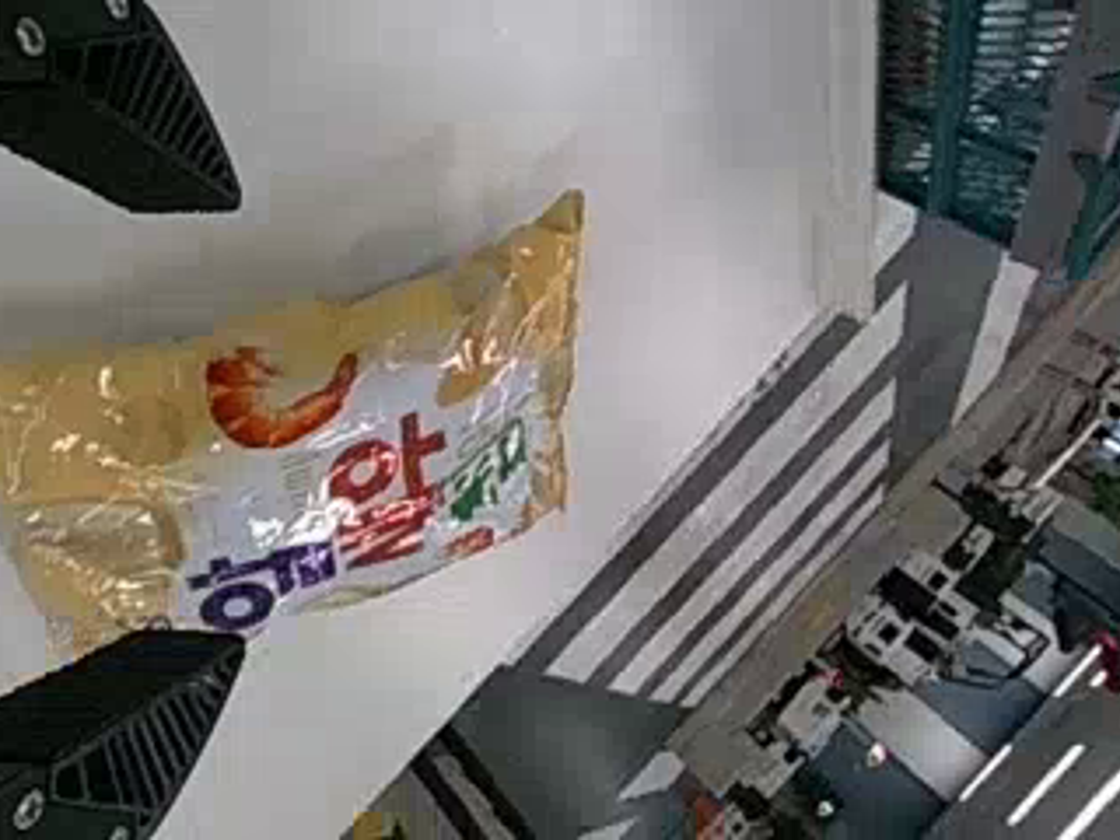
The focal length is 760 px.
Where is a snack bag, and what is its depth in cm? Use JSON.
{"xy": [253, 470], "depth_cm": 25.4}
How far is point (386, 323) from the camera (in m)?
0.273
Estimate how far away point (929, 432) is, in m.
5.536
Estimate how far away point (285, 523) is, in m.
0.275
